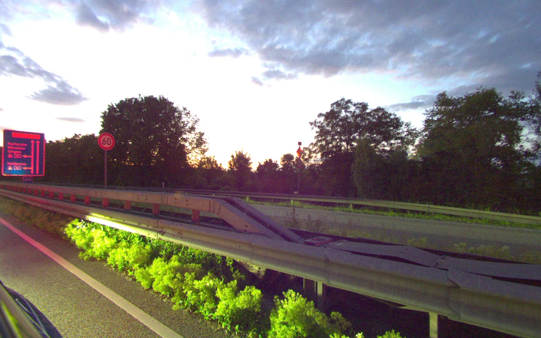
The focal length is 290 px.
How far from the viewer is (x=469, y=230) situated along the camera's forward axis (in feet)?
32.1

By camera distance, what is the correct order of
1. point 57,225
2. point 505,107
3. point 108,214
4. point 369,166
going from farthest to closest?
point 369,166 > point 505,107 > point 57,225 > point 108,214

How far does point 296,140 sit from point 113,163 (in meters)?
30.9

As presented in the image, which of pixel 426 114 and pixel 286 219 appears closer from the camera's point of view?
pixel 286 219

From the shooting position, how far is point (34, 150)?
21.9 m

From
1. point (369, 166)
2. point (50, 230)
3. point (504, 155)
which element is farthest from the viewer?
point (369, 166)

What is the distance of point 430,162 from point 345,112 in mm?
18024

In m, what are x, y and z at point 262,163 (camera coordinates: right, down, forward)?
(-2.21, -1.55, 78.48)

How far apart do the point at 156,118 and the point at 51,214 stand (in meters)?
28.0

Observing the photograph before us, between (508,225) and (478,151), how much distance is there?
5.45 metres

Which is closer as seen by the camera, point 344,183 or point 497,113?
point 497,113

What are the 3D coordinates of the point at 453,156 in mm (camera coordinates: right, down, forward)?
(10347, -704, 16608)

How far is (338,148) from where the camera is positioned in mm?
31723

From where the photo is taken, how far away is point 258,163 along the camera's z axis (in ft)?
256

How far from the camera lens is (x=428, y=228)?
10014mm

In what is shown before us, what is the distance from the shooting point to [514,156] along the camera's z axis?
564 inches

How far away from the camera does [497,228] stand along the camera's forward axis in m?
10.3

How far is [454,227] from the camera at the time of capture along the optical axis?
1038 centimetres

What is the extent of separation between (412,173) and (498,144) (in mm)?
4508

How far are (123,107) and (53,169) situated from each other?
37.0 metres

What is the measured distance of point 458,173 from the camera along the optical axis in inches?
637

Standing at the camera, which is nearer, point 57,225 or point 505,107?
point 57,225

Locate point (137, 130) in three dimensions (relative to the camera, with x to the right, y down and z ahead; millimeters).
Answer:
(-15077, -4283, 32652)
